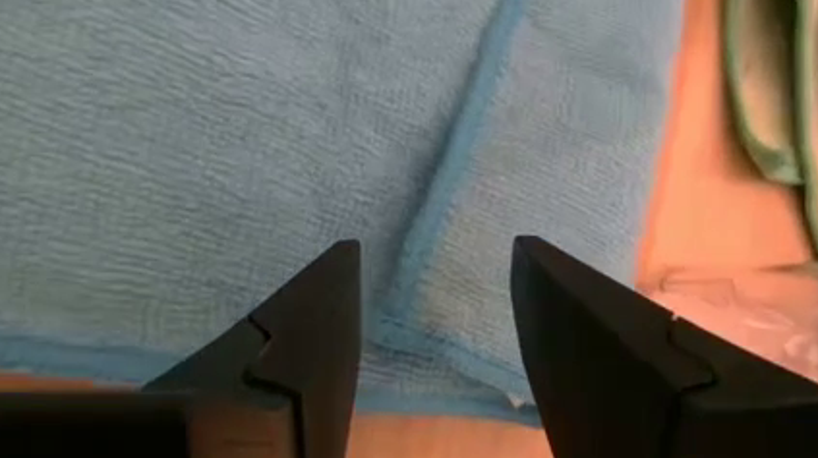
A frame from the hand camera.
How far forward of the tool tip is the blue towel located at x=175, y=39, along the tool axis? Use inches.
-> 0.6 inches
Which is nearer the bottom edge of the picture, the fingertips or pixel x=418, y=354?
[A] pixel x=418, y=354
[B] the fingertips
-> [A] pixel x=418, y=354
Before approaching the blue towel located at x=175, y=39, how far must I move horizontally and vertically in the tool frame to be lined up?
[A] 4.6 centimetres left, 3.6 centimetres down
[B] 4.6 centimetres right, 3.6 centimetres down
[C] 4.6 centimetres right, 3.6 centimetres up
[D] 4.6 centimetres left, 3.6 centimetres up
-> [D] 4.6 centimetres left, 3.6 centimetres up
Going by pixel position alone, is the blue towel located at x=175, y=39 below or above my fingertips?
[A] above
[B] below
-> [A] above
